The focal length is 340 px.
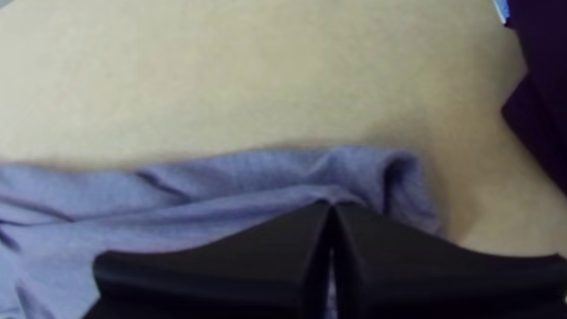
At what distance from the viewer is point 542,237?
0.366 feet

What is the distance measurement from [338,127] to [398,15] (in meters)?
0.058

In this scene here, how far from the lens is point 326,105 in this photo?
144 mm

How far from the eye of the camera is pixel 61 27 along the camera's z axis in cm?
20.9

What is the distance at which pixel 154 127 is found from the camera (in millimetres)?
170

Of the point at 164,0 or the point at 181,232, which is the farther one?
the point at 164,0

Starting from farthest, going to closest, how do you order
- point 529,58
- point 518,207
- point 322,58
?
1. point 322,58
2. point 518,207
3. point 529,58

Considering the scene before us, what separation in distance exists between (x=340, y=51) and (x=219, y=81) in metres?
0.059

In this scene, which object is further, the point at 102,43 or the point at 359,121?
the point at 102,43

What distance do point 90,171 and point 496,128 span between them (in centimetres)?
21.3

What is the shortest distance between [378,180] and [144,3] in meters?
0.169

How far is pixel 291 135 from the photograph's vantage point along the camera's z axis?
0.147m

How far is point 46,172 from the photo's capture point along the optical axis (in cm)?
19.1

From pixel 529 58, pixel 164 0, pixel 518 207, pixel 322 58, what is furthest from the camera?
pixel 164 0

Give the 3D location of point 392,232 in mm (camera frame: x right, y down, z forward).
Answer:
(22, 16, 68)

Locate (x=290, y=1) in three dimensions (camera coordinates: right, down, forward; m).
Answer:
(0.002, -0.075, 0.152)

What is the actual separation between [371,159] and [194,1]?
12.8cm

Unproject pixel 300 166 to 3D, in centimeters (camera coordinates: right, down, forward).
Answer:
(0.7, 0.3, 13.9)

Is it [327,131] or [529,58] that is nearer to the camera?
[529,58]

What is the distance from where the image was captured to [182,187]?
0.495 feet

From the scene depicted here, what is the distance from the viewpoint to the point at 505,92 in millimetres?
120

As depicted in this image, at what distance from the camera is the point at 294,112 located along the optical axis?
14.8 cm
